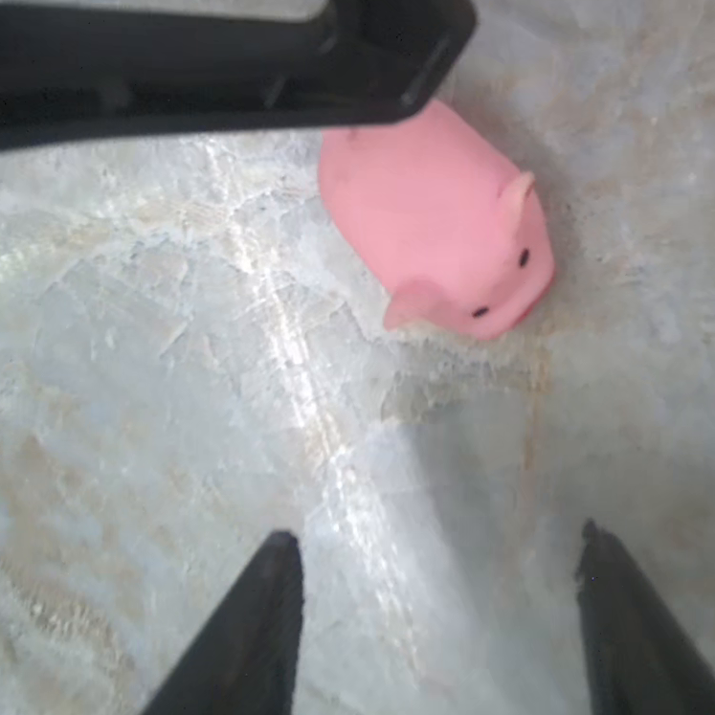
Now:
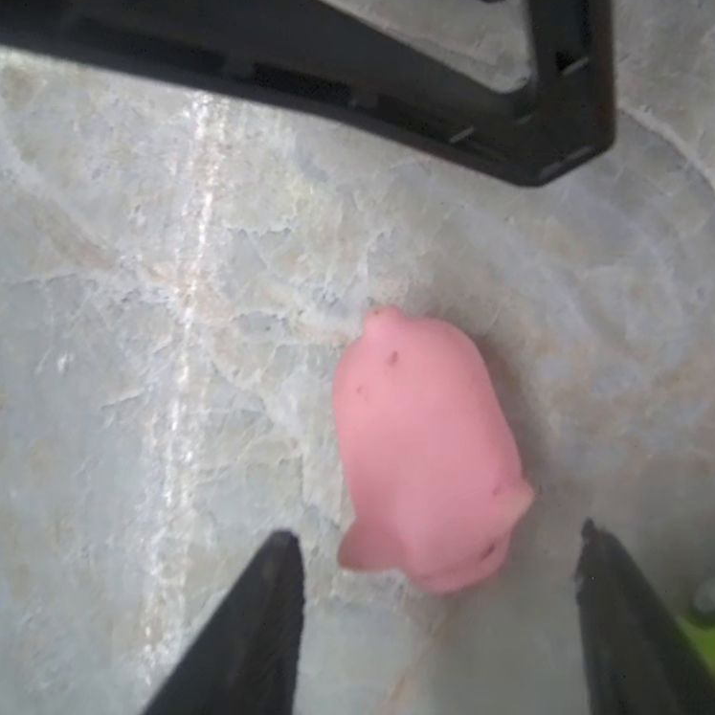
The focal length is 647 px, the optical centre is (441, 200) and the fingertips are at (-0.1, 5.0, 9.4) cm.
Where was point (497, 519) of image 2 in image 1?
[510, 212]
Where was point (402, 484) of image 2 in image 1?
[414, 237]
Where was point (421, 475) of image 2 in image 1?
[427, 219]
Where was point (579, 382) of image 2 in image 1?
[558, 92]
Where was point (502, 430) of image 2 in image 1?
[488, 150]
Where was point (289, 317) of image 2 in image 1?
[276, 188]
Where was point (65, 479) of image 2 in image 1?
[160, 434]
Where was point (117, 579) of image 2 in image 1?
[243, 494]
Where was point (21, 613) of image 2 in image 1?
[179, 566]
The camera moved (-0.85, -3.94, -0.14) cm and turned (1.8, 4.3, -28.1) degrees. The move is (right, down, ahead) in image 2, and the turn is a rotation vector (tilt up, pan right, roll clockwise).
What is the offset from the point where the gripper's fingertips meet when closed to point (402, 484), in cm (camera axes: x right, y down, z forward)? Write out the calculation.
Same point in image 1: (414, 237)
Lens distortion: small
Corrected for the turn = (414, 237) rotated by (-1.8, -4.3, 28.1) degrees = (348, 228)
Shift in y = 228 - 484 = -256 px
Pixels from centre = 228 - 200 = 28 px
Depth = (focal length * move down - pixels from centre * move ahead) / shift = (647 * (-3.94) - 28 * (-0.14)) / (-256) = (-2549.18 - (-3.92)) / (-256) = -2545.26 / (-256) = 9.9 cm
Right of the camera: about -0.6 cm
Down from the camera: about 4.1 cm
Offset = (right, down, depth) - fingertips = (-0.6, 4.1, 9.9) - (-0.1, 5.0, 9.4) = (-0.5, -0.9, 0.5) cm
Between the fingers? maybe
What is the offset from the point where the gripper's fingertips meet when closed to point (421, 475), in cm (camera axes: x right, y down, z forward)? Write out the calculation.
Same point in image 1: (427, 219)
Lens distortion: small
Corrected for the turn = (427, 219) rotated by (-1.8, -4.3, 28.1) degrees = (368, 218)
Shift in y = 218 - 475 = -257 px
Pixels from centre = 218 - 200 = 18 px
Depth = (focal length * move down - pixels from centre * move ahead) / shift = (647 * (-3.94) - 18 * (-0.14)) / (-257) = (-2549.18 - (-2.52)) / (-257) = -2546.66 / (-257) = 9.9 cm
Right of the camera: about -0.3 cm
Down from the camera: about 3.9 cm
Offset = (right, down, depth) - fingertips = (-0.3, 3.9, 9.9) - (-0.1, 5.0, 9.4) = (-0.2, -1.1, 0.5) cm
Between the fingers? maybe
